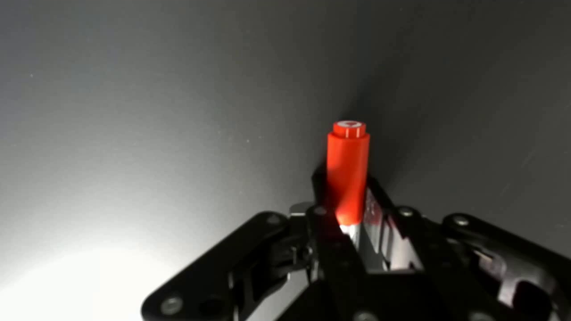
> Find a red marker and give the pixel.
[348, 174]
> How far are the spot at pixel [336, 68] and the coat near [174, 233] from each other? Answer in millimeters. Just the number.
no coat in this image
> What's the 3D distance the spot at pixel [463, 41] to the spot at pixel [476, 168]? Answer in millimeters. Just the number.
65
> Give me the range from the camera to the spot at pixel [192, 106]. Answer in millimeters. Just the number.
155
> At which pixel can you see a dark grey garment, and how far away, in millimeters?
not found
